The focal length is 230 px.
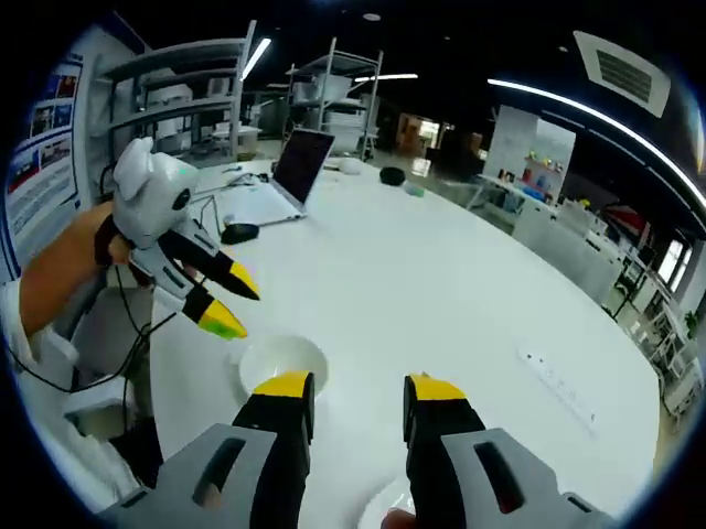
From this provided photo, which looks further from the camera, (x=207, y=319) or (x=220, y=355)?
(x=220, y=355)

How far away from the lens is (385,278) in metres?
0.48

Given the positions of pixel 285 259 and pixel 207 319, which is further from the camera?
pixel 285 259

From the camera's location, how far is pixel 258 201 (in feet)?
2.28

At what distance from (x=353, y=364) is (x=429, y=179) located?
515.2 centimetres

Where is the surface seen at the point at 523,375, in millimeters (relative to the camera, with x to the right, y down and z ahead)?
(294, 194, 304)

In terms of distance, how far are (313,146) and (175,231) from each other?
0.56 m

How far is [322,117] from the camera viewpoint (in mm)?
2024

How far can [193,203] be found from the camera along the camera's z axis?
2.212ft

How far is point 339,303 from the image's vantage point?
1.334 feet

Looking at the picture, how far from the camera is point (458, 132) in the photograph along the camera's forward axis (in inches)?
175.00

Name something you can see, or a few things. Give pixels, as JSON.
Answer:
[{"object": "saucer", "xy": [386, 509]}]

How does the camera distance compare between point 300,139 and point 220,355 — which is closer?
point 220,355

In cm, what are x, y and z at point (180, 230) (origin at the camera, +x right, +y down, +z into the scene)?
(-18.3, -3.7, 18.7)

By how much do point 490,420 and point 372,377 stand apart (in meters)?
0.19

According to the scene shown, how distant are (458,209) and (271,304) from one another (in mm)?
918

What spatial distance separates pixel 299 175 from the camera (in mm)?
668

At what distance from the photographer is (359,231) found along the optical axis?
25.13 inches
